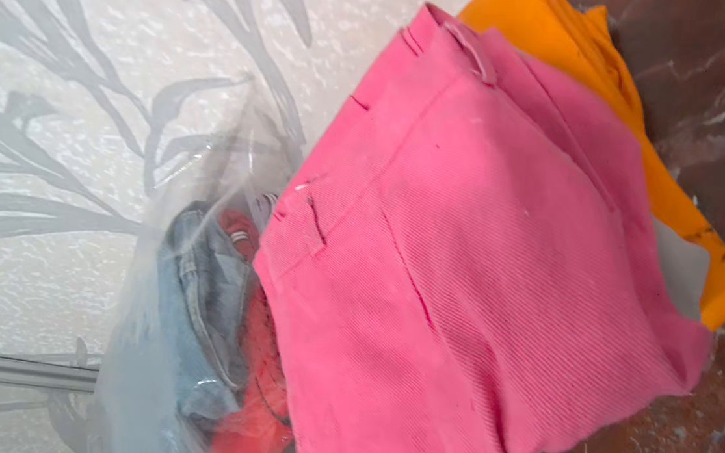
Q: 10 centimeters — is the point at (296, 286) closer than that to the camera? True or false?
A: false
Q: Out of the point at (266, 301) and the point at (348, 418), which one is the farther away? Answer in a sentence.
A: The point at (266, 301) is deeper.
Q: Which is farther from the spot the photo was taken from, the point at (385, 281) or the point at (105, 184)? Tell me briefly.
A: Looks like the point at (105, 184).
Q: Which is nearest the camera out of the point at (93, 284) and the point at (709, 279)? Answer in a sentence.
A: It's the point at (709, 279).
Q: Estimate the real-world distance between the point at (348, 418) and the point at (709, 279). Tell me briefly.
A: Close to 19.6 centimeters.
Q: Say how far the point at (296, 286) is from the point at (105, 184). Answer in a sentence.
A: I get 37.9 centimeters.
